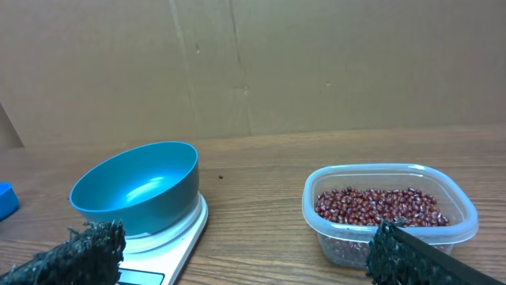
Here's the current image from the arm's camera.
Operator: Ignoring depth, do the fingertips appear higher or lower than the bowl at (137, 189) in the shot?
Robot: Lower
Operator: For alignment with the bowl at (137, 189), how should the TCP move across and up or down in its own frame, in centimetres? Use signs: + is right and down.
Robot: -18.2, 16.8
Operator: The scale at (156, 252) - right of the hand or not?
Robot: No
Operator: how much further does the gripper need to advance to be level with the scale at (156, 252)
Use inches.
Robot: 6.1
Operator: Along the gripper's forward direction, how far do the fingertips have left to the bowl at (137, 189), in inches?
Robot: 10.5
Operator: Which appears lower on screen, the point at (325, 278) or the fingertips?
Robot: The point at (325, 278)
